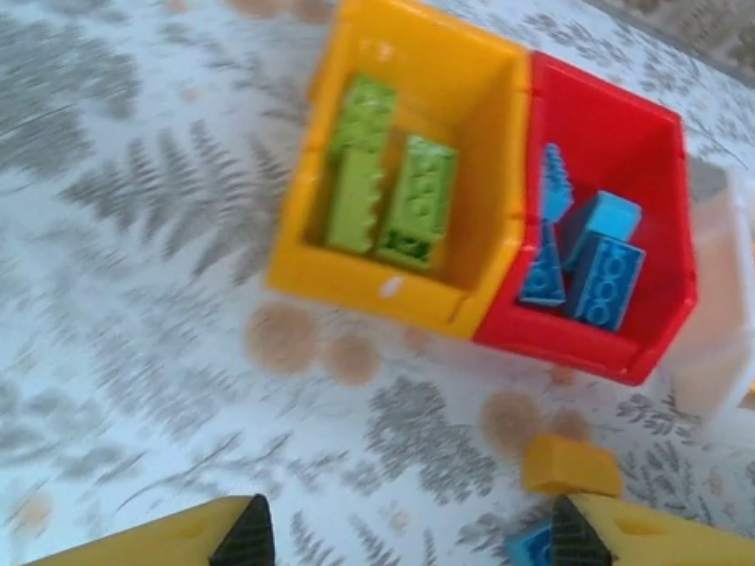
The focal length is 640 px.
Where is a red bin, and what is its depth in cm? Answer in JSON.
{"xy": [612, 142], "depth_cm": 44.6}
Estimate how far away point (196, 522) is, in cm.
8.1
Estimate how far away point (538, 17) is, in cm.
53.3
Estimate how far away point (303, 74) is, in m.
0.421
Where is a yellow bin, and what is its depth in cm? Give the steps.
Position in the image: (436, 76)
Opposite edges: (376, 313), (454, 19)
Apparent size = √((454 - 376)² + (313 - 19)²) = 304 px
Physical size ≈ 18.0 cm
Depth = focal length · physical size / apparent size = 640 · 18.0 / 304 = 37.9 cm
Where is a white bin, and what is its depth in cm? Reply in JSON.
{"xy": [724, 323], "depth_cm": 40.6}
